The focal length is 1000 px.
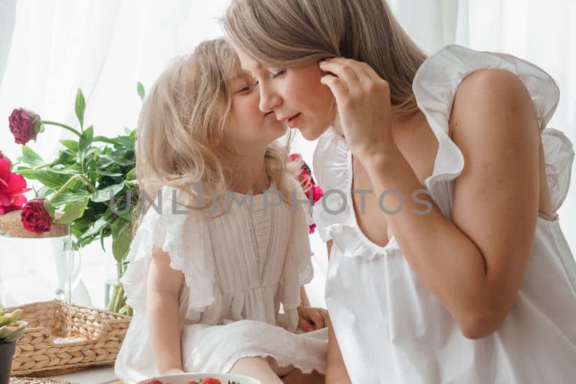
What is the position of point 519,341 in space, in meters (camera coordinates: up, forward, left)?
(-0.18, 1.23, -0.28)

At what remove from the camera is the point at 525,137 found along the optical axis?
1.21 m

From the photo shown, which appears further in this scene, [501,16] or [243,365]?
[501,16]

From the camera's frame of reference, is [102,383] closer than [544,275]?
No

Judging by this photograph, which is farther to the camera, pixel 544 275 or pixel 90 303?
pixel 90 303

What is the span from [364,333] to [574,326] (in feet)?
0.88

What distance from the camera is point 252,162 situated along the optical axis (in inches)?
65.6

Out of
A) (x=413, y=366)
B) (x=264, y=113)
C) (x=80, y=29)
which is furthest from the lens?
(x=80, y=29)

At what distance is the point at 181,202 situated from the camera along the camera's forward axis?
1551 mm

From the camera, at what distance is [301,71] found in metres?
1.32

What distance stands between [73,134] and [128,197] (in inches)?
8.4

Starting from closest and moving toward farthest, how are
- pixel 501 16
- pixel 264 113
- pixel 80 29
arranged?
pixel 264 113, pixel 80 29, pixel 501 16

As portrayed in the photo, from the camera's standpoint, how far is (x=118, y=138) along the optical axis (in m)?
1.82

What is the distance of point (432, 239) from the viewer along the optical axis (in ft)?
3.89

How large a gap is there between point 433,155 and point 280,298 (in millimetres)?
500

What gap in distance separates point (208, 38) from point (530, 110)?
0.82 meters

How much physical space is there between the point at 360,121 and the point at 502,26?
3.92 feet

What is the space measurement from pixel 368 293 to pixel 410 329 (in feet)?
0.29

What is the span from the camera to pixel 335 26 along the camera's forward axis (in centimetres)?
133

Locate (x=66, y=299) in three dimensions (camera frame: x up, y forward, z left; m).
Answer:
(-0.20, 1.82, 0.40)

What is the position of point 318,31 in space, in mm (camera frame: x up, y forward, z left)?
(210, 1318, -40)

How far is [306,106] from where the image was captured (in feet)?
4.39

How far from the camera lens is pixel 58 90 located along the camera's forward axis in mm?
1857
